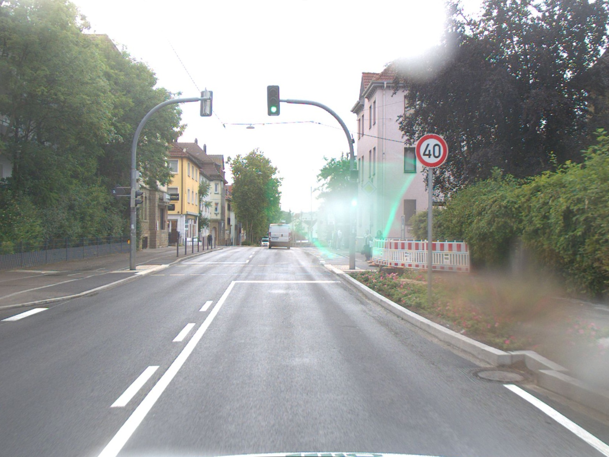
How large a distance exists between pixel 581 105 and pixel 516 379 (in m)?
17.0

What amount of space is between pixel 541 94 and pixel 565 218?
7.38 m

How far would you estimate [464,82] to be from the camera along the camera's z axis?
21.2 meters

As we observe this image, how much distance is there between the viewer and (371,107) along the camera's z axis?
4234 centimetres

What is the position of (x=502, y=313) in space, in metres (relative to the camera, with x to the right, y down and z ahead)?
(2.96, 1.20, 9.18)

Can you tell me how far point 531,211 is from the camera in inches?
578

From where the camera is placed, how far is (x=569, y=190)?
512 inches

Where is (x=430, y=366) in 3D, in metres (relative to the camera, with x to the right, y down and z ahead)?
(1.39, 1.45, 6.78)

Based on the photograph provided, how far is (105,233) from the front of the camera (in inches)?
1388

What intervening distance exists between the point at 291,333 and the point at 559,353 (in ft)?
11.4

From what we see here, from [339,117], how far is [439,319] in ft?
46.1

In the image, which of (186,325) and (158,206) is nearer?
(186,325)

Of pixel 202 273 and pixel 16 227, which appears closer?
pixel 202 273

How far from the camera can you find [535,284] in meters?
16.1

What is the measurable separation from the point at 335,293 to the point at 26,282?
8513 millimetres

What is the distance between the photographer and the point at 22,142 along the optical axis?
24.3 meters

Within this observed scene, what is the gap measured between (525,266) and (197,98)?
12.8 m

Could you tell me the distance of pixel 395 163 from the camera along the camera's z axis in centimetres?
3921

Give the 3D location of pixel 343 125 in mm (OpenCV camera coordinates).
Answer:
(1452, -3647, 22813)

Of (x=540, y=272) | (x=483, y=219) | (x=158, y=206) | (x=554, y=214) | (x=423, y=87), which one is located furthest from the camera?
(x=158, y=206)

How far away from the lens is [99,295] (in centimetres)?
1366

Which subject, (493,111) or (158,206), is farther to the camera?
(158,206)

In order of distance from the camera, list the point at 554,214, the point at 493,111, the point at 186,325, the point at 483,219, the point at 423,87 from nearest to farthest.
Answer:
the point at 186,325, the point at 554,214, the point at 483,219, the point at 493,111, the point at 423,87
